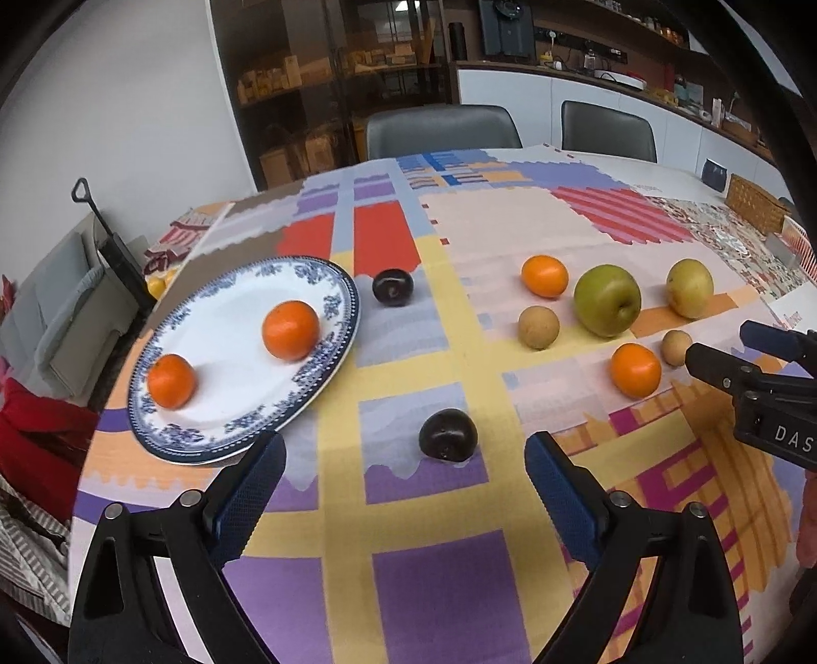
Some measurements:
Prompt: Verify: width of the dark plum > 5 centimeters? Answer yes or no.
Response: no

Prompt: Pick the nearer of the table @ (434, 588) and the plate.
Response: the table

